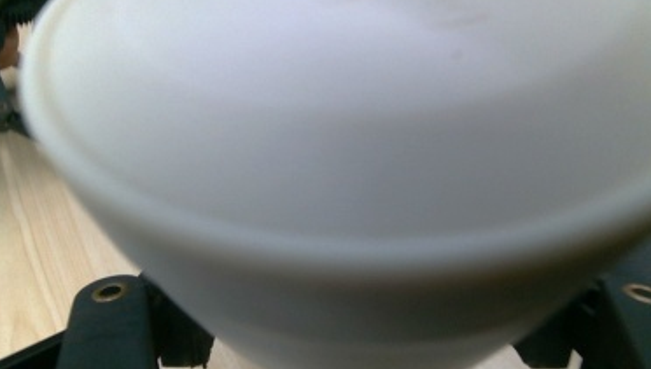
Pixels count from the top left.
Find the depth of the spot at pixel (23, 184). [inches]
Maybe 8.0 inches.
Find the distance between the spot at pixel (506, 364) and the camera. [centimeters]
11.8 centimeters.
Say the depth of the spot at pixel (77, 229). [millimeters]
Around 181 millimeters.
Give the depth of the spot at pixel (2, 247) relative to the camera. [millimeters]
The camera is 177 millimeters from the spot at pixel (2, 247).
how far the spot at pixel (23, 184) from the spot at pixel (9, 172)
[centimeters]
About 1.6 centimeters.
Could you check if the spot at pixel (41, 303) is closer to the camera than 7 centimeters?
no
